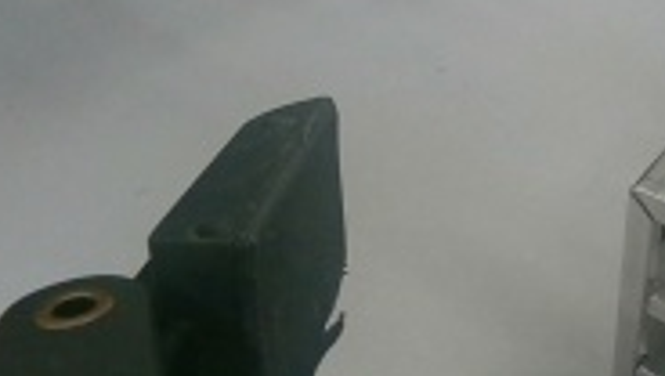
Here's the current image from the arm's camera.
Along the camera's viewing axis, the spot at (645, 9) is 300 mm out.
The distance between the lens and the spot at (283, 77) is 309 mm.
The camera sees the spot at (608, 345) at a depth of 203 mm.
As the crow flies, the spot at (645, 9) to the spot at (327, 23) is 131 mm.
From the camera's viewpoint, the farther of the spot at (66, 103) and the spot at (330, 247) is the spot at (66, 103).
